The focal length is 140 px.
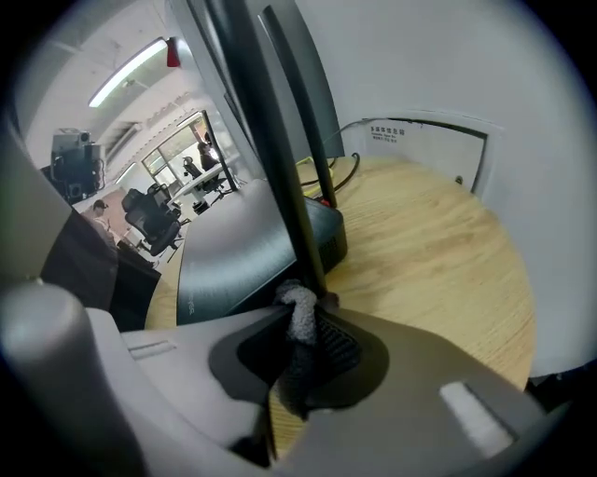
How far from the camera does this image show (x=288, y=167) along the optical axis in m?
0.04

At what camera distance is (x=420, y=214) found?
13.8 centimetres

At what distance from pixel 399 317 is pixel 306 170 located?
342 millimetres

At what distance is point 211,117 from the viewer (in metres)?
0.39

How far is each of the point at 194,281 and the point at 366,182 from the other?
27.9 cm

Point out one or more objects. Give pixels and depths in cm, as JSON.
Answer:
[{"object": "bunched grey cloth", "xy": [297, 327], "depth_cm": 8.6}, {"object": "black antenna", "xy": [271, 141], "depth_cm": 3.8}]

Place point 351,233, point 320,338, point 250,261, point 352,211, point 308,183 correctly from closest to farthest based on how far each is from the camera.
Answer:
point 320,338, point 250,261, point 351,233, point 352,211, point 308,183

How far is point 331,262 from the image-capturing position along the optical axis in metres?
0.12

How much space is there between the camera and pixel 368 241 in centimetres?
13.9

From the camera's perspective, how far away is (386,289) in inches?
3.98

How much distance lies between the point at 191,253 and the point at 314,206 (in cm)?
16.2

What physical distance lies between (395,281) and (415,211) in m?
0.10

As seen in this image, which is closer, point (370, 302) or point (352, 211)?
point (370, 302)

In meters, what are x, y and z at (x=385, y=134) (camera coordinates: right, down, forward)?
(0.202, -0.239, 0.258)

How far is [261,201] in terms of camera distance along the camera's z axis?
0.607 feet

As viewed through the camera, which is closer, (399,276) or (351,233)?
(399,276)

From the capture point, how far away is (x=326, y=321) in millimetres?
80

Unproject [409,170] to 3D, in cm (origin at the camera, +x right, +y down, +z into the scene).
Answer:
(20.7, -12.4, 21.0)
